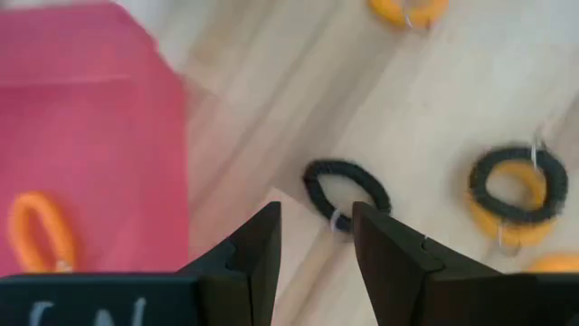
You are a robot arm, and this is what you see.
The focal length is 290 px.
Is the black spring keychain near <344, 191> positioned less than 0.2 m from the arm's fingertips?
Answer:
yes
